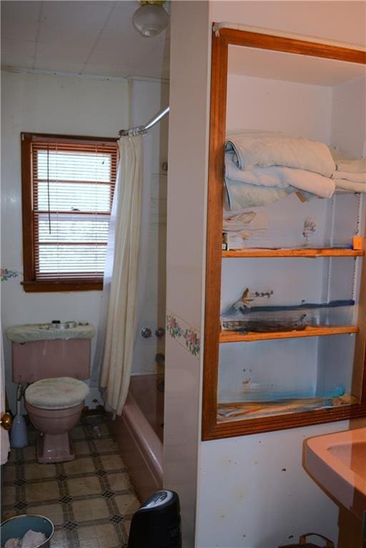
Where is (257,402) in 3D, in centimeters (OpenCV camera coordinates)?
(30, 52, 191)

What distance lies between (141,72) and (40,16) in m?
1.01

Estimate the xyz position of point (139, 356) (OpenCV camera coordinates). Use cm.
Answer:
(-33, 62, 351)

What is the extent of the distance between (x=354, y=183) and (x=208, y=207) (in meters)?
0.60

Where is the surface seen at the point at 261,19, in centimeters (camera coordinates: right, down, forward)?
(27, -86, 157)

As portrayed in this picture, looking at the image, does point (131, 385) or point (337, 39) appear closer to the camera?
point (337, 39)

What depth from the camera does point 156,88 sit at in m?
3.41

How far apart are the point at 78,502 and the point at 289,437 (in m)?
1.34

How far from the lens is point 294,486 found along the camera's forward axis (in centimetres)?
185

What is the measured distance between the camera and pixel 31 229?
3293 mm

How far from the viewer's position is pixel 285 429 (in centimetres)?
180

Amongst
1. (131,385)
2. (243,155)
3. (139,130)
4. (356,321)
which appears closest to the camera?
(243,155)

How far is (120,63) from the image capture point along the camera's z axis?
3.03 meters

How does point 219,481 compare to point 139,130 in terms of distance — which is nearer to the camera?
point 219,481

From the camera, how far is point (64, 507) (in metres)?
2.47

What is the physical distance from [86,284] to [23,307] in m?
0.47

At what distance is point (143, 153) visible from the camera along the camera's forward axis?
119 inches

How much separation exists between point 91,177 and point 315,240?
1926 mm

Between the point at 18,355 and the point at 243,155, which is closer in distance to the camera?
the point at 243,155

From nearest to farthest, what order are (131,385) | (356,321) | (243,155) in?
1. (243,155)
2. (356,321)
3. (131,385)

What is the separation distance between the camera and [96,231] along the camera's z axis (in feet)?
11.4

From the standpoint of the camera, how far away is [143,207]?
134 inches

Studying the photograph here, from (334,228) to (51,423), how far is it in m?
2.01
